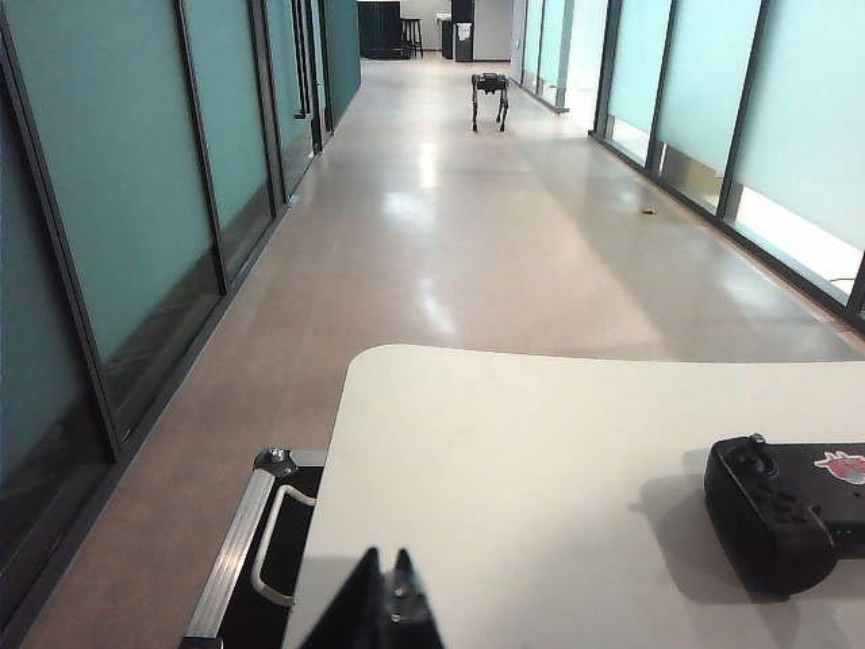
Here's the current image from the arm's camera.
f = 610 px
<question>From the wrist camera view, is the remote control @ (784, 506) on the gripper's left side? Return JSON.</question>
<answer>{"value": false}</answer>
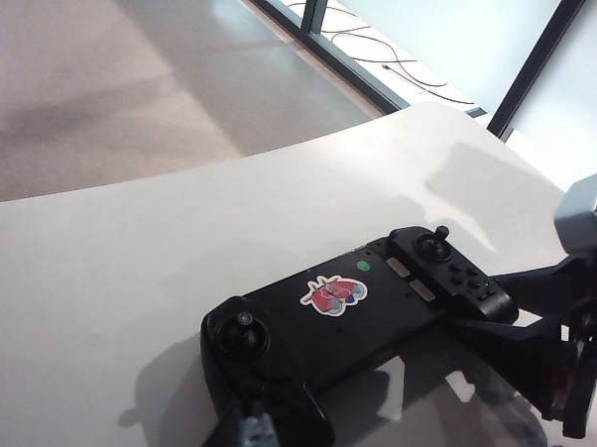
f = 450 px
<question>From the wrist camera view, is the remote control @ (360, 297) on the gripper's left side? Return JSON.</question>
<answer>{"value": false}</answer>
